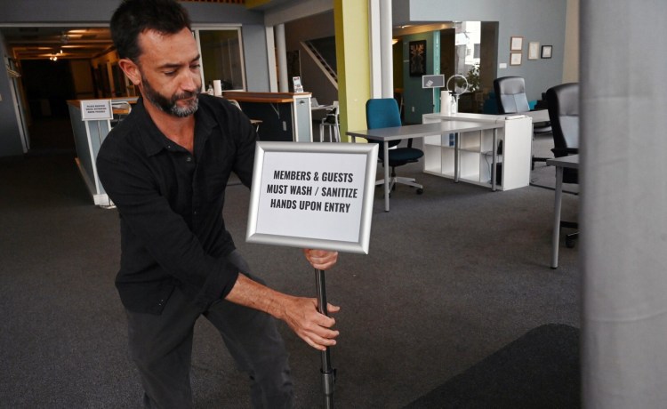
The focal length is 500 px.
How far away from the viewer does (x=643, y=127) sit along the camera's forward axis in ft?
2.21

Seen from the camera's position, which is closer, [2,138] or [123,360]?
[123,360]

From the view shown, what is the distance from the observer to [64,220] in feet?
16.4

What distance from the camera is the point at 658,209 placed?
705 millimetres

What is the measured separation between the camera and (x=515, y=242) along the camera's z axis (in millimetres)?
3750

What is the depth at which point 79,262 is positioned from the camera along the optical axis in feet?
12.4

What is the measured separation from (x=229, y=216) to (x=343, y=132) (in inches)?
135

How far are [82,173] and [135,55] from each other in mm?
6790

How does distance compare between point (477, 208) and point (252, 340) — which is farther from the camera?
point (477, 208)

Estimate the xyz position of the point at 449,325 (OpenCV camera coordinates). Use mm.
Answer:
(598, 625, 2568)

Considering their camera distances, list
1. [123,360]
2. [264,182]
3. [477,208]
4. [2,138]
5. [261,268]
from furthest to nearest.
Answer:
[2,138], [477,208], [261,268], [123,360], [264,182]

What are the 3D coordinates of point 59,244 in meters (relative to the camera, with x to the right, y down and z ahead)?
(-2.34, 0.34, 4.25)

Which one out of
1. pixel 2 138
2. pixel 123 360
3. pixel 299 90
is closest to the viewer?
pixel 123 360

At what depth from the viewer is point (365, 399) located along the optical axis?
2.03 meters

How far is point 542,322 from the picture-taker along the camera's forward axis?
255 centimetres

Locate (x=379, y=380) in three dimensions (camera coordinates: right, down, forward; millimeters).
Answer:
(198, 759, 2154)

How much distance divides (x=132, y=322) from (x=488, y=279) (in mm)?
2260

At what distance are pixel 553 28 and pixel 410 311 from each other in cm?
996

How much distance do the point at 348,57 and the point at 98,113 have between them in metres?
3.64

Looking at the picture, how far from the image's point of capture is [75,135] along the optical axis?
782 cm

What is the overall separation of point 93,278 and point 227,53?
9226mm

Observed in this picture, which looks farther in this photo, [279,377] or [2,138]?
[2,138]

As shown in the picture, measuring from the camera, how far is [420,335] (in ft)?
8.16
